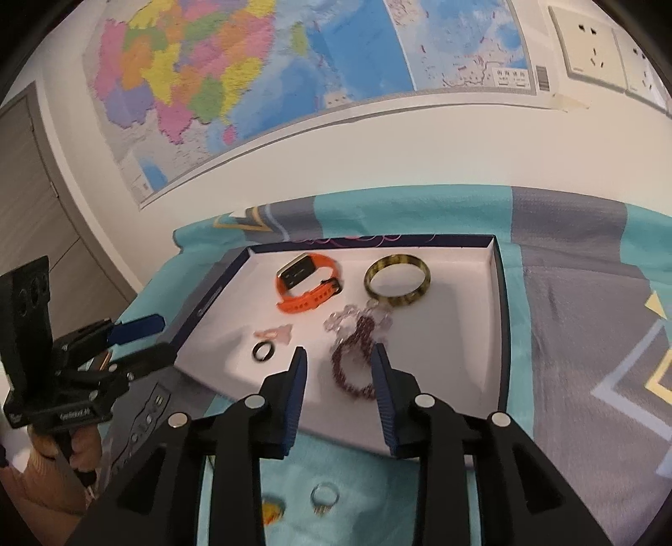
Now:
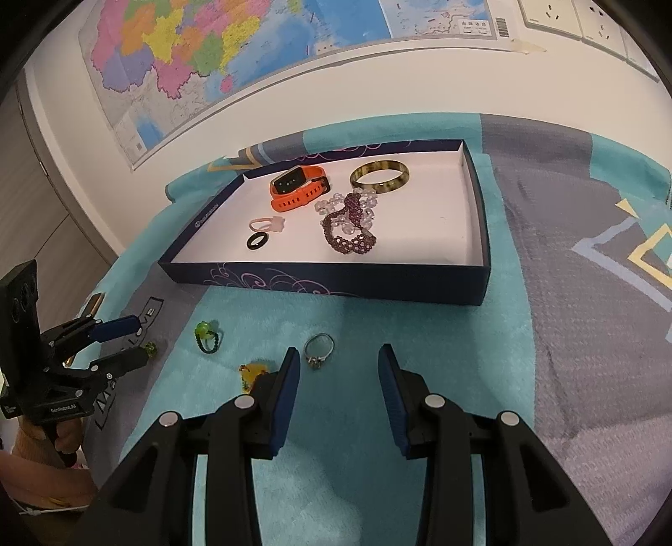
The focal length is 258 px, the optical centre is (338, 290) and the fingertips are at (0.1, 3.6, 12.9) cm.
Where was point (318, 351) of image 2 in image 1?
[325, 498]
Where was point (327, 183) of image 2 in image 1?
[338, 284]
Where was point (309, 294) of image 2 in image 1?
[314, 439]
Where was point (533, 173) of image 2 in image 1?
[566, 276]
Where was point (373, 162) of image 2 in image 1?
[390, 255]
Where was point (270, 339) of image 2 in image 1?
[278, 475]
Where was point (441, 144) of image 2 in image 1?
[469, 239]
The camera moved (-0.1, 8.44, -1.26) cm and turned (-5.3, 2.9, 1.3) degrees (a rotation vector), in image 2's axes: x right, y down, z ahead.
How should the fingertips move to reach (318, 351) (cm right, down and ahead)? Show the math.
Same point in image 1: (325, 498)
Lens distortion: too large to triangulate
Depth: about 14.5 cm
Right of the camera = (x - centre x) * depth / focal length = (318 - 338) * 14.5 / 258 = -1.1 cm
Down from the camera = (y - centre y) * depth / focal length = (351 - 290) * 14.5 / 258 = 3.4 cm
From the fingertips = (right, down, depth) - fingertips = (-1.1, 3.4, 14.5) - (0.1, 3.6, 12.9) = (-1.2, -0.2, 1.6) cm
Between the fingers? no
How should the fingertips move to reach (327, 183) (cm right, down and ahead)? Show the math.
Same point in image 1: (338, 284)
Lens distortion: too large to triangulate
Depth: about 25.5 cm
Right of the camera: about -1.1 cm
Down from the camera: about -11.3 cm
From the fingertips = (right, down, depth) - fingertips = (-1.1, -11.3, 25.5) - (0.1, 3.6, 12.9) = (-1.2, -14.9, 12.6) cm
Between the fingers? no
